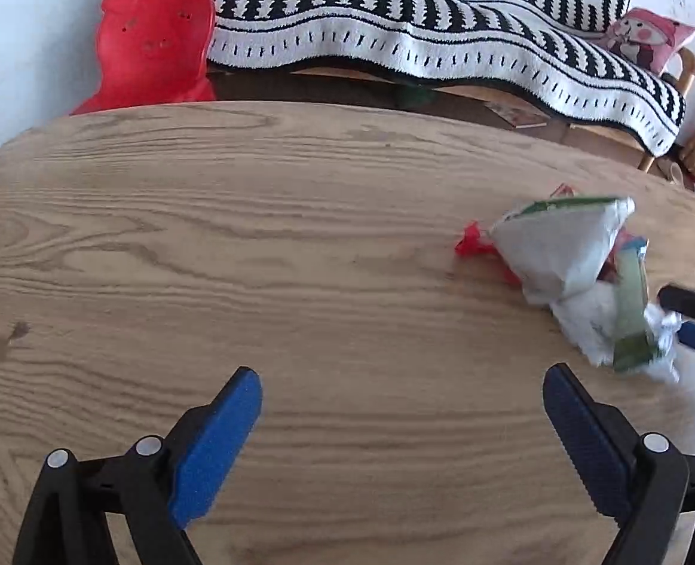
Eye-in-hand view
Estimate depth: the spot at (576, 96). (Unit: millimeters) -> 719 mm or so.
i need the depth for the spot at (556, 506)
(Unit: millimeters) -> Approximately 132 mm.
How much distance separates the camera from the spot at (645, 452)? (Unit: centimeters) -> 5.4 cm.
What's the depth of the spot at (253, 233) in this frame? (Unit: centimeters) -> Depth: 22.6 cm.
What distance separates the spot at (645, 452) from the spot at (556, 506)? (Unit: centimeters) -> I'd say 11.2 cm.
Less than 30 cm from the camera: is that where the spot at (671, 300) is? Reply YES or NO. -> YES
